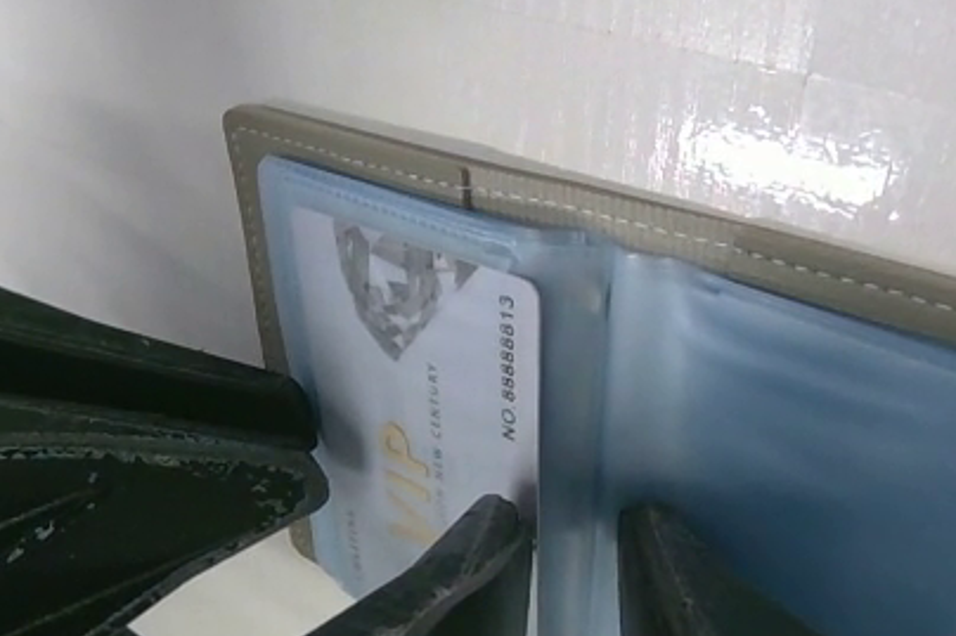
- As pictured, is the whitish credit card at (420, 334) to the left or the right of the gripper fingers?
= left
- Is the card holder at (905, 476) to the left of the parallel jaws?
= no
- Down or up in the picture: which way must the whitish credit card at (420, 334) go to end up at the card holder at (905, 476)?
= down
